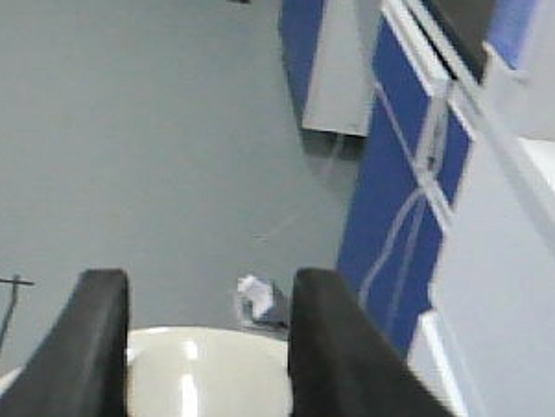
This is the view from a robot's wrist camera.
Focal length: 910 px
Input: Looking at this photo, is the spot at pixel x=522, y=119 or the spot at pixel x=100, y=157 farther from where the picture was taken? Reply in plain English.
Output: As for the spot at pixel x=522, y=119 and the spot at pixel x=100, y=157, the farther away is the spot at pixel x=100, y=157.
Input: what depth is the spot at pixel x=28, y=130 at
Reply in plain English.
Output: Along the camera's viewing axis, the spot at pixel x=28, y=130 is 240 cm out.
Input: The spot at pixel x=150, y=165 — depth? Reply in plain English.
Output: Judging by eye, the spot at pixel x=150, y=165 is 234 cm from the camera.
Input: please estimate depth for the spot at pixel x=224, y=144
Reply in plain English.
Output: The spot at pixel x=224, y=144 is at a depth of 251 cm.
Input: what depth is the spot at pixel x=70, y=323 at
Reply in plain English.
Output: The z-distance from the camera to the spot at pixel x=70, y=323 is 11 cm.
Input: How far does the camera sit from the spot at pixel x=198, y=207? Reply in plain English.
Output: Measured from the camera, the spot at pixel x=198, y=207 is 221 cm away.
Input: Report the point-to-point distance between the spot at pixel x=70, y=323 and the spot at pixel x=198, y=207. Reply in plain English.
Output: The spot at pixel x=70, y=323 and the spot at pixel x=198, y=207 are 211 cm apart.
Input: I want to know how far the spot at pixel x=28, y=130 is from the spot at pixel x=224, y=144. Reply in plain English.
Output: Going straight from the spot at pixel x=28, y=130 to the spot at pixel x=224, y=144 covers 53 cm.
